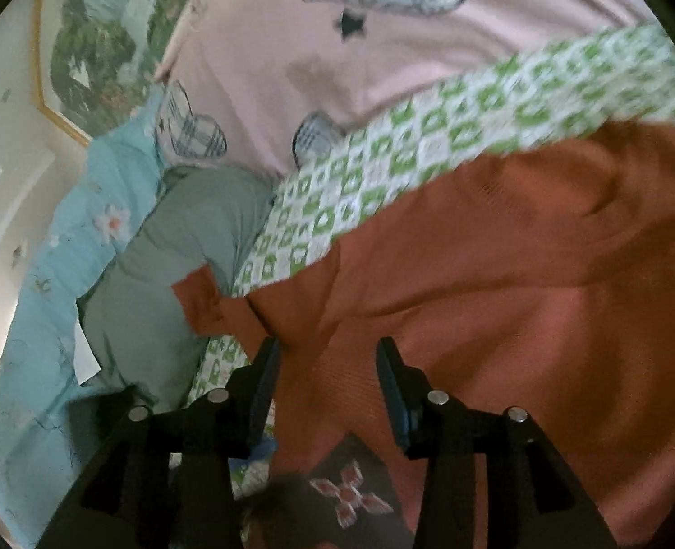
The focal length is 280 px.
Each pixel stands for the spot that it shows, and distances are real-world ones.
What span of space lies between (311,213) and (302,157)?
15.5 centimetres

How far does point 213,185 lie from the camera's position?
0.540 meters

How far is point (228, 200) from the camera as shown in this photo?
52.7 centimetres

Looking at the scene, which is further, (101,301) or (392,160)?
(101,301)

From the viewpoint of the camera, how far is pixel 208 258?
493 millimetres

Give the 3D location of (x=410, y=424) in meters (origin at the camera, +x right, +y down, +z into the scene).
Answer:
(0.022, 0.043, 0.070)

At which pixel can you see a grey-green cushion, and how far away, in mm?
[172, 264], 463 mm

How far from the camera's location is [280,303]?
0.352m

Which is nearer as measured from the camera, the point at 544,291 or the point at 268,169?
the point at 544,291

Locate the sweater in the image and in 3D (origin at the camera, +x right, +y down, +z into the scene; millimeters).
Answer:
(488, 300), at (101, 18, 166)

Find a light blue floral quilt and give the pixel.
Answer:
[73,255]

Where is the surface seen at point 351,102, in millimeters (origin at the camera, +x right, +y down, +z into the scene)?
(22, -255, 357)

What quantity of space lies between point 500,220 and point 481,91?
0.195 metres

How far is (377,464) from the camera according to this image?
0.512 feet

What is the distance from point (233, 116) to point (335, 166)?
0.718 ft

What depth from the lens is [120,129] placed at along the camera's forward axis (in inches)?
20.54

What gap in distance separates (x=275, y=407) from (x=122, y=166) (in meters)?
0.664

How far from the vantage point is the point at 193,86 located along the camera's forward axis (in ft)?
1.254

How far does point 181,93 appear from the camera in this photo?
40.6 cm
